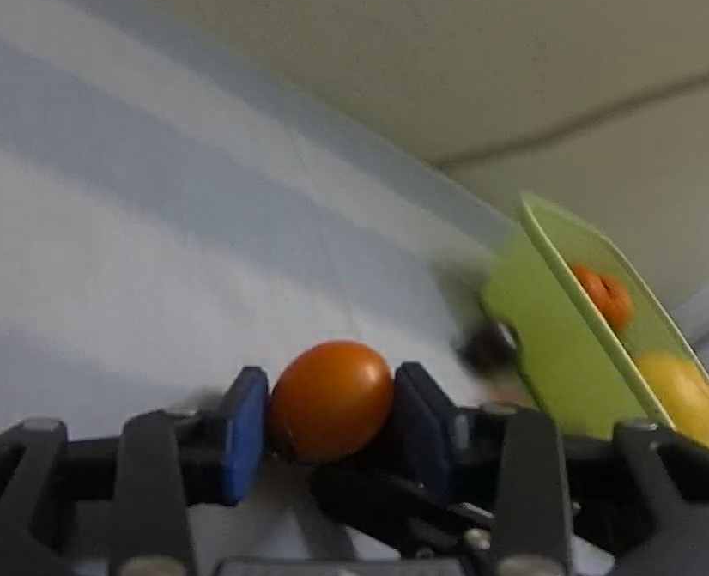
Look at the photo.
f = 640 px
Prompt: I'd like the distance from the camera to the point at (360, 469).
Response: About 15 cm from the camera.

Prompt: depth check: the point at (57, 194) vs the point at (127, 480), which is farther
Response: The point at (57, 194) is the more distant one.

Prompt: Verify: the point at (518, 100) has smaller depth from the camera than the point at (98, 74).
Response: Nope

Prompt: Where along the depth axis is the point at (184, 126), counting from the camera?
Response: I'd estimate 24 cm.

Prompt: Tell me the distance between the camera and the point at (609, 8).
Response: Roughly 37 cm.

